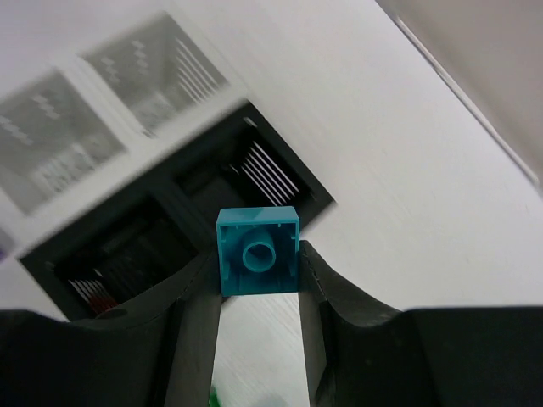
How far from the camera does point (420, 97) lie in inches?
18.55

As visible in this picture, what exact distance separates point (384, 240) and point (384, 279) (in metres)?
0.05

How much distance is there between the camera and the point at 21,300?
304 millimetres

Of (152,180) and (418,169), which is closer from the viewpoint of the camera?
(152,180)

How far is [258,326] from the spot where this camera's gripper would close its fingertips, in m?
0.23

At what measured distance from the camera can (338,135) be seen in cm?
42.3

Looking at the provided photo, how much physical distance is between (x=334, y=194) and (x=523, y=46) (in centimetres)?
30.9

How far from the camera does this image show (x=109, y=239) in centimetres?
25.7

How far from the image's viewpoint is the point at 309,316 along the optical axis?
0.10 metres

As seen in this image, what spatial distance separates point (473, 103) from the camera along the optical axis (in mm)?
499

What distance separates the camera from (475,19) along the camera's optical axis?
442 millimetres

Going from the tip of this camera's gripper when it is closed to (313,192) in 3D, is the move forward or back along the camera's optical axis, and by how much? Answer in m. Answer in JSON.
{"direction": "forward", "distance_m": 0.106}

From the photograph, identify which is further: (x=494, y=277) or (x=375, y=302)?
(x=494, y=277)

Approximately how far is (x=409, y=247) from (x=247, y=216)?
1.096ft

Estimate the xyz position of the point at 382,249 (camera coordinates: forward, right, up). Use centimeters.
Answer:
(40.3, 13.1, -5.3)

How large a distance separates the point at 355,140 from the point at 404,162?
73mm

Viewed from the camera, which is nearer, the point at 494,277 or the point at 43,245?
the point at 43,245

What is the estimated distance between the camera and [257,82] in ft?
1.35

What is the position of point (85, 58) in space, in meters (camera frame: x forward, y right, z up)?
(0.241, -0.137, 0.107)

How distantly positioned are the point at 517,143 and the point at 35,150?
24.18 inches

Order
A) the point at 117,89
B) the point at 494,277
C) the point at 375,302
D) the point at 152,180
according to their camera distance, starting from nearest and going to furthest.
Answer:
the point at 375,302
the point at 152,180
the point at 117,89
the point at 494,277

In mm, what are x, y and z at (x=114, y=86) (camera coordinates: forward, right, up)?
(295, -140, 106)

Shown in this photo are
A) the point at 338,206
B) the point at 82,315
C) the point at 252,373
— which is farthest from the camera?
the point at 338,206

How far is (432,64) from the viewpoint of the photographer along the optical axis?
1.623 feet

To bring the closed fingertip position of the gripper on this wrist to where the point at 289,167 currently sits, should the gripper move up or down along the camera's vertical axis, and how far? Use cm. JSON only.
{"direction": "up", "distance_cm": 4.9}

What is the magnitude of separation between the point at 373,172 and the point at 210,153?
9.70 inches

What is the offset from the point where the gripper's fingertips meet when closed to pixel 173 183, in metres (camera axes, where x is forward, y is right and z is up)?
(0.082, -0.064, 0.035)
